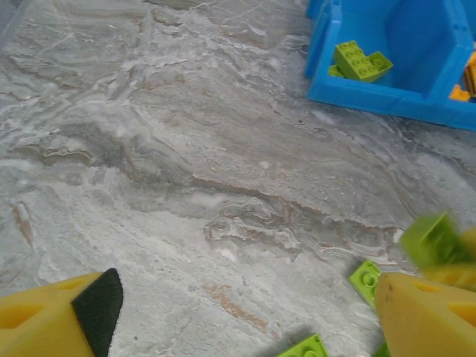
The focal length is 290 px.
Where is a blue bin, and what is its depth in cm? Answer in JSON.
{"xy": [424, 35], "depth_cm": 38.0}
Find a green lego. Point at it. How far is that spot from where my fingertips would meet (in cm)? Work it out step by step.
Where the fingertips would meet: pixel (245, 288), depth ≈ 9.3 cm
Green lego: pixel (364, 279), depth ≈ 29.8 cm
Ahead = object depth - fingertip depth = 29.8 - 9.3 = 20.5 cm
Right of the fingertips ≈ 12.5 cm
Down from the fingertips ≈ 6.8 cm
Straight-line distance = √(ahead² + right² + down²) = √(20.5² + 12.5² + 6.8²) = 25.0 cm
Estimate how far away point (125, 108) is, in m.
0.36
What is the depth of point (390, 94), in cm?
35.4
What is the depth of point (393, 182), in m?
0.37
